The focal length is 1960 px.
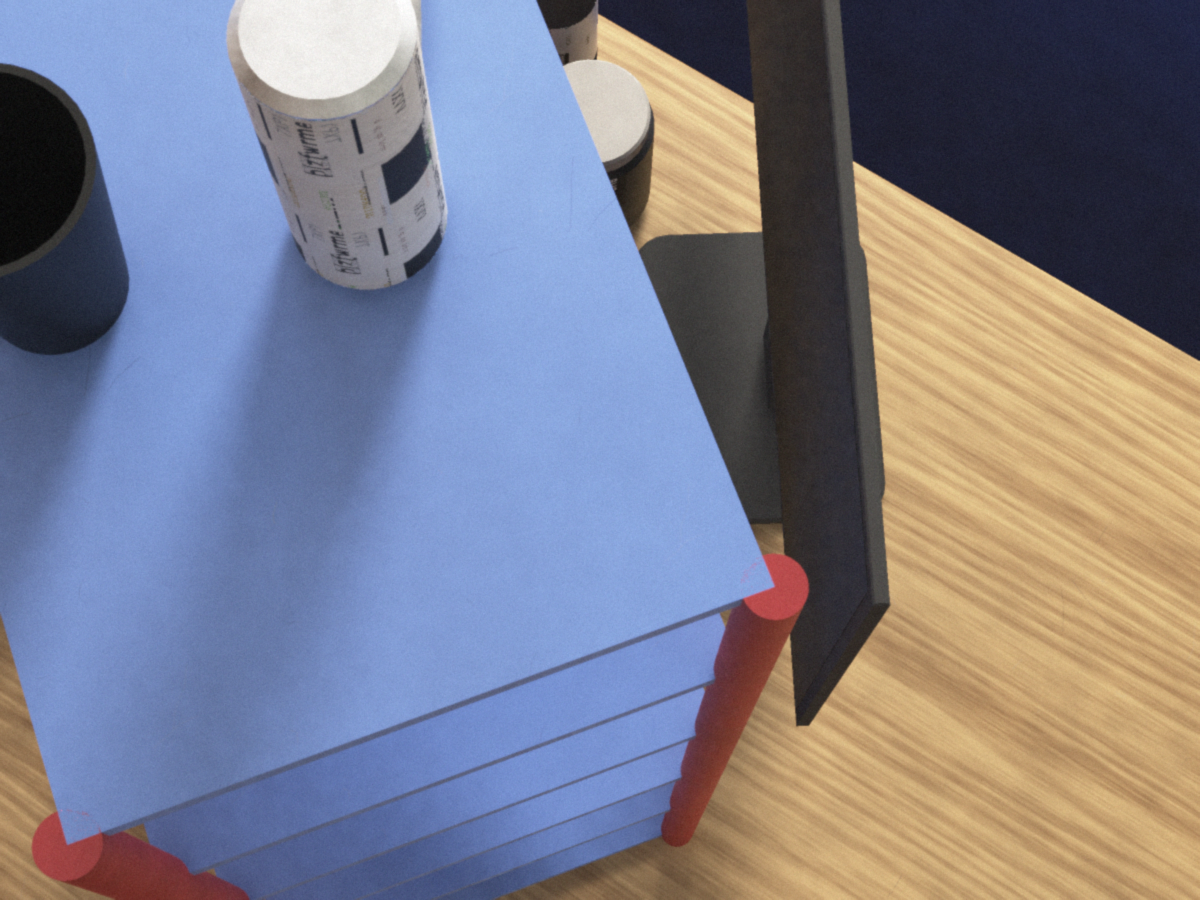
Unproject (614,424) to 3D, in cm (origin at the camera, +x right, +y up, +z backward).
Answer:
(0.5, 0.8, -65.0)

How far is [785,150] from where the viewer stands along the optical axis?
1.15m

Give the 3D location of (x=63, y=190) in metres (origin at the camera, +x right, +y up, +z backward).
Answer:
(-0.176, 0.085, -0.645)

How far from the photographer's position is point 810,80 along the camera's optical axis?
103.0 cm

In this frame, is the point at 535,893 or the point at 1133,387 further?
the point at 1133,387

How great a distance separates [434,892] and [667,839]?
199 millimetres

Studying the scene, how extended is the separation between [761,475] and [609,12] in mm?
878

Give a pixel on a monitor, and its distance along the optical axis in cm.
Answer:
(804, 342), 109.4 cm

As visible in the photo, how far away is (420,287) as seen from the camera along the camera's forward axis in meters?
0.66

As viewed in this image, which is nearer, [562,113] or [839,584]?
[562,113]

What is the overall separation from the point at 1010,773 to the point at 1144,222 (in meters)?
0.71

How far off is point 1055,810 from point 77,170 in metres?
0.91

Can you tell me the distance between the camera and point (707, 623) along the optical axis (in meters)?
0.78

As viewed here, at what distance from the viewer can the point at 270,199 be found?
67.3cm

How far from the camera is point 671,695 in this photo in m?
0.77

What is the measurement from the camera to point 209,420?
64.9 centimetres

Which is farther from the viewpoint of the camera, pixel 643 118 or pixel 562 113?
pixel 643 118

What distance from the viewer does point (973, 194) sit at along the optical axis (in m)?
1.99
